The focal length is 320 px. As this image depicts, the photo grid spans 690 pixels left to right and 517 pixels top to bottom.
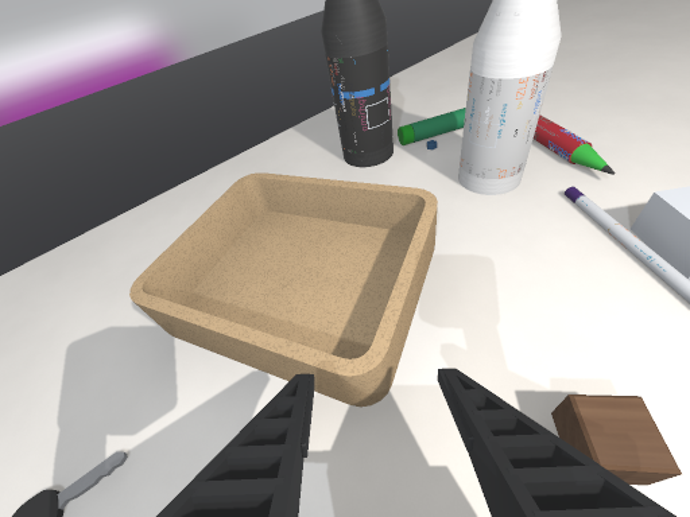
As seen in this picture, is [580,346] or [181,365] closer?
[580,346]

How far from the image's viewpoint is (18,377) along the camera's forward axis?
0.676 ft

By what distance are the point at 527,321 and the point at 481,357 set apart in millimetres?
36

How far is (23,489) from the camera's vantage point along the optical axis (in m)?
0.16

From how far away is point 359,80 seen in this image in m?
0.26

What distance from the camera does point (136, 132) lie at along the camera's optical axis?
2368mm

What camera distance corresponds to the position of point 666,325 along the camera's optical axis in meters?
0.16

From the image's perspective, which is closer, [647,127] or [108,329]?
[108,329]

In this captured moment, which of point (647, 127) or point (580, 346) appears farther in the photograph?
point (647, 127)

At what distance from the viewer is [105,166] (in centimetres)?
203.5

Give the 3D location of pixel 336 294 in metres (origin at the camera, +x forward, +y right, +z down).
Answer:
(0.207, -0.006, 0.023)

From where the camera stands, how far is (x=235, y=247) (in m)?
0.26

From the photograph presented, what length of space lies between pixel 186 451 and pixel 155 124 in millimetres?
2870

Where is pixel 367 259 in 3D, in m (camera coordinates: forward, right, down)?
(0.224, 0.016, 0.000)

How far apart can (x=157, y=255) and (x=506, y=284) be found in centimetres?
27.0

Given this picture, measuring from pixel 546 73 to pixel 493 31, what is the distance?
0.04 metres

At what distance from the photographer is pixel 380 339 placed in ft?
0.46
